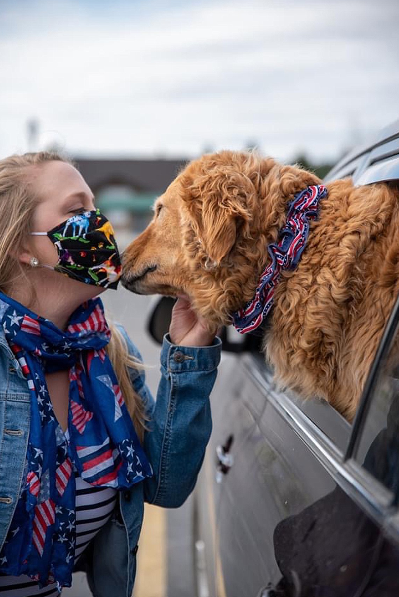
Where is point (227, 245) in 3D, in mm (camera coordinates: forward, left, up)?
(2368, -105, 200)

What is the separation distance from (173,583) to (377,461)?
328 centimetres

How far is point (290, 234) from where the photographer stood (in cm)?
227

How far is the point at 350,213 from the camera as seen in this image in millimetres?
2181

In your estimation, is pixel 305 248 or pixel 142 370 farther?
pixel 142 370

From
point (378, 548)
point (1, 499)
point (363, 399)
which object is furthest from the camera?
point (1, 499)

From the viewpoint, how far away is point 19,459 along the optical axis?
2120mm

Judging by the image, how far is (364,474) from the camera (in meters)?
1.44

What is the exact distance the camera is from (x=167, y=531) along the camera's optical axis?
5137 millimetres

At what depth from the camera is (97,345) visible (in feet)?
8.41

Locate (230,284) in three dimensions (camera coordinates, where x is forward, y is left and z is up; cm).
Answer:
(245, -12, 6)

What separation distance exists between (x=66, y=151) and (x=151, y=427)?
1419 millimetres

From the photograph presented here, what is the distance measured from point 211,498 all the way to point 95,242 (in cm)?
145

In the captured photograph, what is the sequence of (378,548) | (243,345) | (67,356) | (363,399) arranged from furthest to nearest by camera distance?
(243,345), (67,356), (363,399), (378,548)

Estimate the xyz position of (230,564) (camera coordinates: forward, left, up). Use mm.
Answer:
(2259, -111, -965)

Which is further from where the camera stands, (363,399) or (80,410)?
(80,410)

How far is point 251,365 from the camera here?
3252 millimetres

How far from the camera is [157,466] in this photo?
8.30 feet

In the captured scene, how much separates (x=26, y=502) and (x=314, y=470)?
3.34 feet

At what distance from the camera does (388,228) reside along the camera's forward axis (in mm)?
2073

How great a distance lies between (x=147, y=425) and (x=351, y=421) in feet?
3.42

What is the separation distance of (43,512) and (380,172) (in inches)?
66.8

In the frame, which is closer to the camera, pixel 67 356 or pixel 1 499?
pixel 1 499
